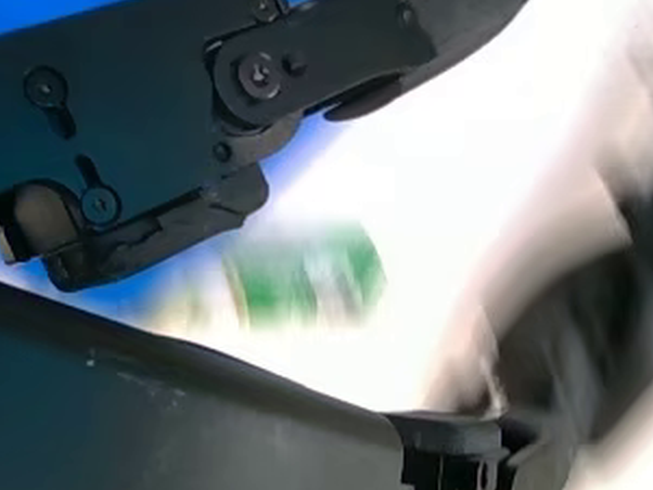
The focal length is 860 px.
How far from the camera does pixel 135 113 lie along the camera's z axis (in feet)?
0.264

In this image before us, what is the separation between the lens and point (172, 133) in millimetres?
83

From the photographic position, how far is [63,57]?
0.250ft

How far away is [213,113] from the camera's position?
0.281 feet

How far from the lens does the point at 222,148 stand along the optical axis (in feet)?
0.287

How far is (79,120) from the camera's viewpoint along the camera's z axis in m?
0.077
